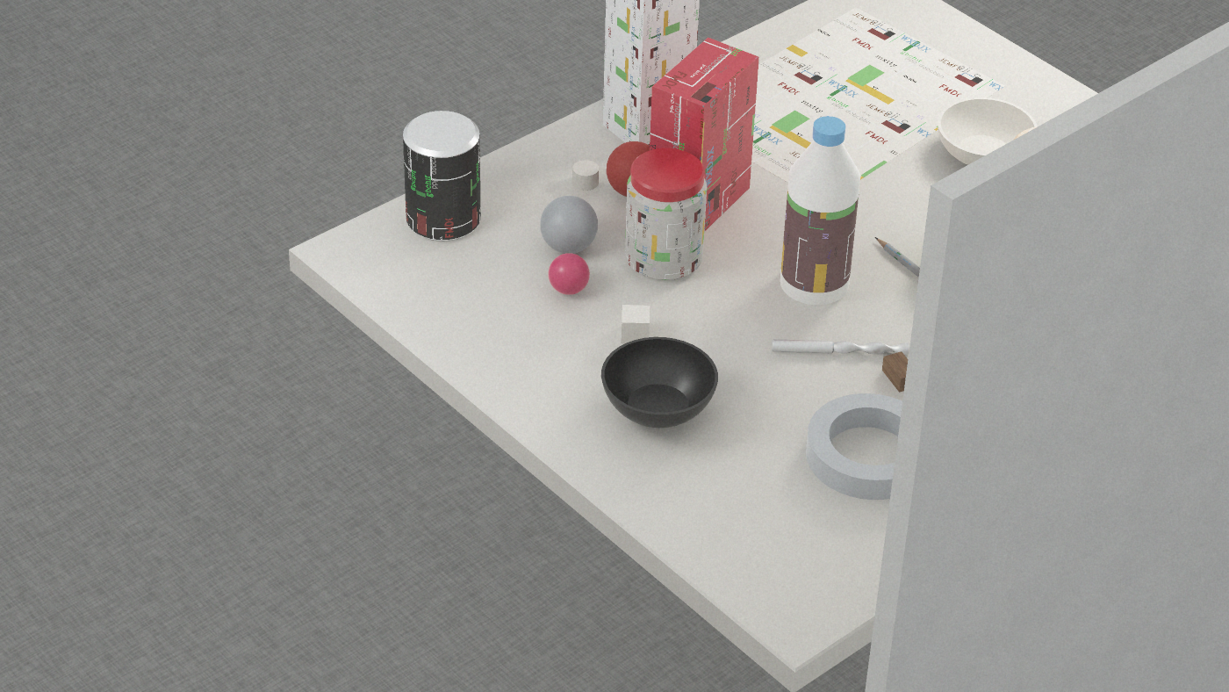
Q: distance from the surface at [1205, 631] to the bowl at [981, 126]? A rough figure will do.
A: about 0.6 m
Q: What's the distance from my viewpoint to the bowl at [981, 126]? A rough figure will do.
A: about 2.7 m
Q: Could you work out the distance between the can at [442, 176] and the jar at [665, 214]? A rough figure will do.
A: about 0.2 m
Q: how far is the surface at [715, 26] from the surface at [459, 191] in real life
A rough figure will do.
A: about 1.5 m
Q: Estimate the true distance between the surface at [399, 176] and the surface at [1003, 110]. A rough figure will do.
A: about 1.2 m
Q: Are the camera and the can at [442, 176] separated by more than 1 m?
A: yes
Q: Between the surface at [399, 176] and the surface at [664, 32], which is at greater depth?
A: the surface at [399, 176]
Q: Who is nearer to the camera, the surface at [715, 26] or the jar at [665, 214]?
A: the jar at [665, 214]
